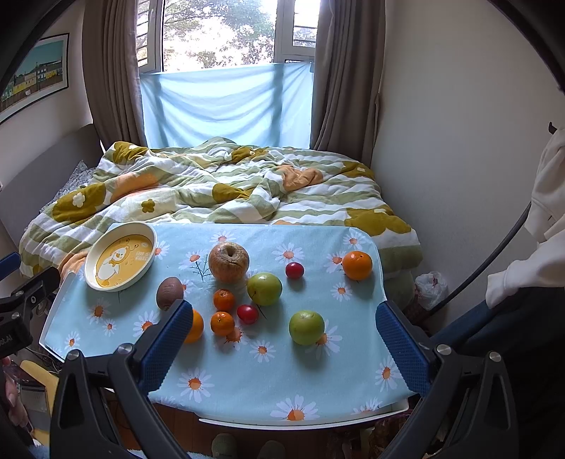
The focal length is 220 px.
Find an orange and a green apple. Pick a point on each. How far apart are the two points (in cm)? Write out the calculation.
Orange: pixel (357, 263), depth: about 36.9 cm
Green apple: pixel (263, 286), depth: about 32.1 cm
Difference across the image: about 16.4 cm
Depth difference = 36.9 - 32.1 = 4.8 cm
Distance = sqrt(difference across the image^2 + depth difference^2) = sqrt(16.4^2 + 4.8^2) = 17.1 cm
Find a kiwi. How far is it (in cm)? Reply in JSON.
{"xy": [171, 290], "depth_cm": 31.5}
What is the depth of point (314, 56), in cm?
106.1
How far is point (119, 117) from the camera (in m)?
1.027
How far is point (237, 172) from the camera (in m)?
1.067
